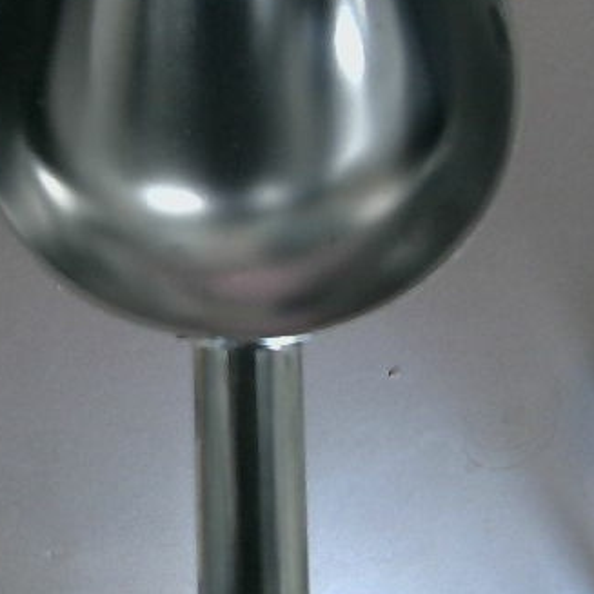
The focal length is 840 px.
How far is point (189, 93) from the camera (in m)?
0.104
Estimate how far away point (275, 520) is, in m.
0.110
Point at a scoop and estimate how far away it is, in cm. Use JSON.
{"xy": [242, 51], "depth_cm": 10.3}
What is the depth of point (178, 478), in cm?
49.3
